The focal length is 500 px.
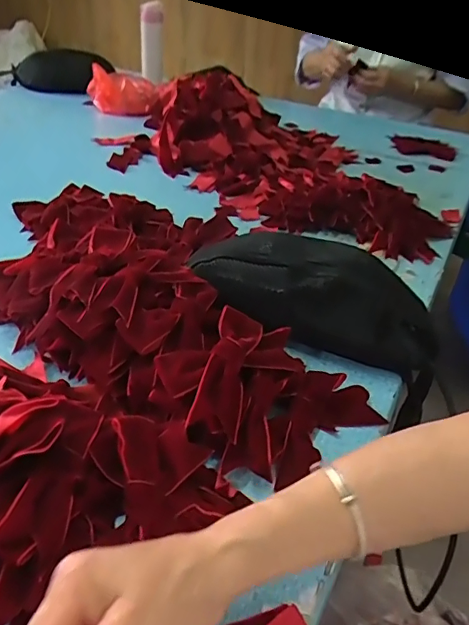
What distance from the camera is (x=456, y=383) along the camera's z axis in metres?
1.372

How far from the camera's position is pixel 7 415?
32.4 centimetres

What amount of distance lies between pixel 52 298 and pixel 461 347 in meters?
1.188

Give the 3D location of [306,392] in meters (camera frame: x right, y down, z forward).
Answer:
(0.062, 0.070, 0.432)

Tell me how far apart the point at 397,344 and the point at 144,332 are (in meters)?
0.240

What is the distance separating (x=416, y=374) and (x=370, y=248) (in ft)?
0.868

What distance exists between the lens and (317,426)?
1.410ft

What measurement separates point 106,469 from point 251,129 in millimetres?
739

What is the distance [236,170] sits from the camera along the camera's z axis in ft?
2.879

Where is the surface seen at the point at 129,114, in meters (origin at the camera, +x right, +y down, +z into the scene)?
(-0.247, -0.469, 1.169)

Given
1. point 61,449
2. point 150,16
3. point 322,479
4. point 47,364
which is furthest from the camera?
point 150,16

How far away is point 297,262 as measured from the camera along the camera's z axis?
508 millimetres

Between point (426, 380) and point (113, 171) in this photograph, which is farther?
point (113, 171)

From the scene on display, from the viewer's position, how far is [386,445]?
1.070ft

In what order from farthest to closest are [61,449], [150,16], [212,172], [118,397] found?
[150,16], [212,172], [118,397], [61,449]

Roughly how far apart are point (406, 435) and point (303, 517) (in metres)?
0.099

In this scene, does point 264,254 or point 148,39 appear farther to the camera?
point 148,39

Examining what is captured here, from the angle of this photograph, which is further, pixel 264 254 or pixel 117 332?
pixel 264 254

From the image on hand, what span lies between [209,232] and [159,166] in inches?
12.82

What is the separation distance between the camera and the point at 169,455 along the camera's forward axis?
0.363m

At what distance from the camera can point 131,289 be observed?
0.436m

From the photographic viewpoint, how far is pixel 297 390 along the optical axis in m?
0.436

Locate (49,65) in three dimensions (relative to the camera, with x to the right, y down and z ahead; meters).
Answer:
(-0.461, -0.616, 1.235)
